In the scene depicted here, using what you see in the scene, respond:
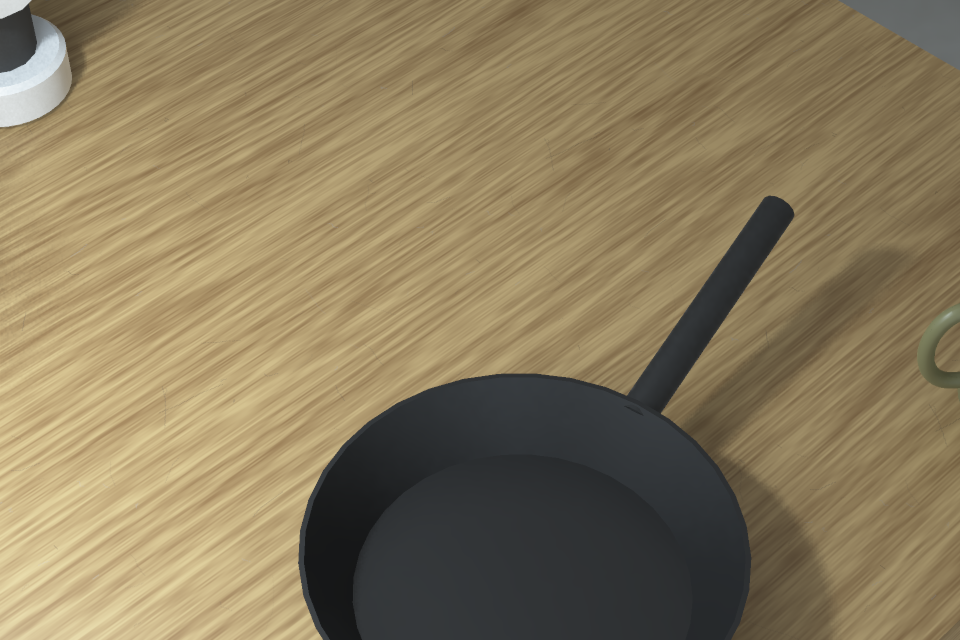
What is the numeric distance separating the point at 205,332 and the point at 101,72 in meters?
0.266

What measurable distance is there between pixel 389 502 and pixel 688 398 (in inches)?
7.69

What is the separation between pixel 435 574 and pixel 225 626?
117mm

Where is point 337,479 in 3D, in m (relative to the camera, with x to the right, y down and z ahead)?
(-0.079, 0.088, 1.006)

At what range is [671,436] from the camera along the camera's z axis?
1025 mm

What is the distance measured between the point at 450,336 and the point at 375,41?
29.2cm

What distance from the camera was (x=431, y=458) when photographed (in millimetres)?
1049

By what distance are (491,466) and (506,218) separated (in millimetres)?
209

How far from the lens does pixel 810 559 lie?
1019mm

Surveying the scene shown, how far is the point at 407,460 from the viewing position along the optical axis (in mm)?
1041

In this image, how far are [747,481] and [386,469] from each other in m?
0.209

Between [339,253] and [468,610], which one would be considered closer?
[468,610]

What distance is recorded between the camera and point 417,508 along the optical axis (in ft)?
3.395

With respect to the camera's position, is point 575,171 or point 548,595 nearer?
point 548,595

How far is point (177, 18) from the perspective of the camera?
1.337 meters

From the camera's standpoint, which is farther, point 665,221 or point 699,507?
point 665,221

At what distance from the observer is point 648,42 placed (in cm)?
132.4

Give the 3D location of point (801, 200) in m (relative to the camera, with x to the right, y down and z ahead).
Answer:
(0.214, -0.079, 1.214)

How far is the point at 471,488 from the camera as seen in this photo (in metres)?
1.045

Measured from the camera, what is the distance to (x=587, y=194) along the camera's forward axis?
47.87 inches

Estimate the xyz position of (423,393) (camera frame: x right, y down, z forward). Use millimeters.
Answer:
(-32, 42, 1039)
